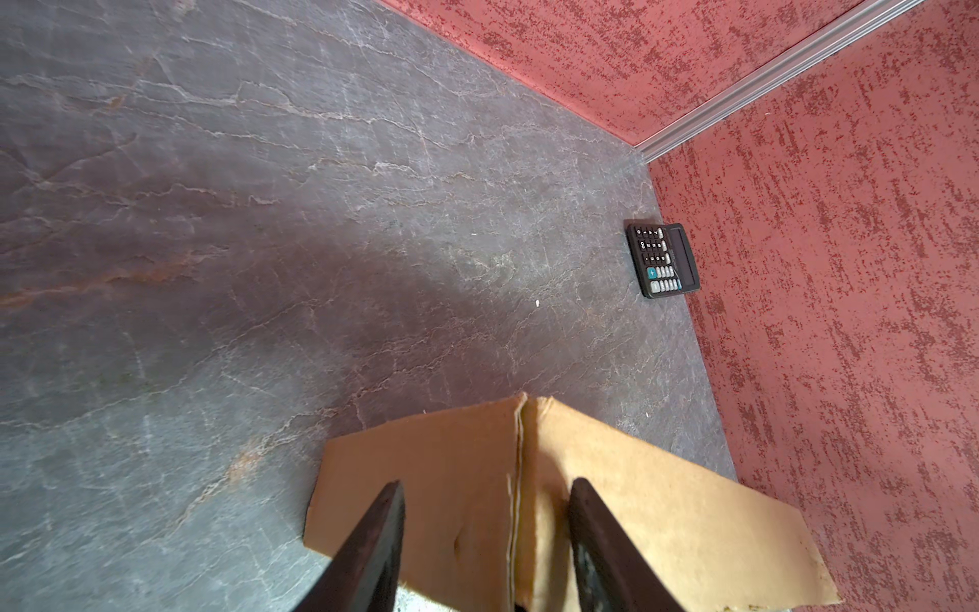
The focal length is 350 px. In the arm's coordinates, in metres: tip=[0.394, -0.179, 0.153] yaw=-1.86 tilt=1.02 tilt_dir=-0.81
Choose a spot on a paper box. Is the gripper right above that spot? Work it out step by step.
Paper box: at (487, 464)
Going straight down, the gripper lands at: (482, 502)
Offset right in the picture ≈ 0.003 m
Offset up in the picture ≈ 0.009 m
Picture right, in the arm's axes = (cos(yaw), sin(yaw)) = (cos(-1.86), sin(-1.86)) = (-0.285, -0.958)
Picture up, in the arm's axes = (-sin(yaw), cos(yaw)) = (0.958, -0.285)
Move = offset right × picture right + offset up × picture up = 0.003 × (-0.285, -0.958) + 0.009 × (0.958, -0.285) = (0.008, -0.005) m
New position = tip + move = (0.394, -0.179) + (0.008, -0.005) = (0.402, -0.184) m
Length of the move = √(0.008² + (-0.005)²) = 0.009 m
Lined up (within 0.02 m)? 0.009 < 0.02, so yes
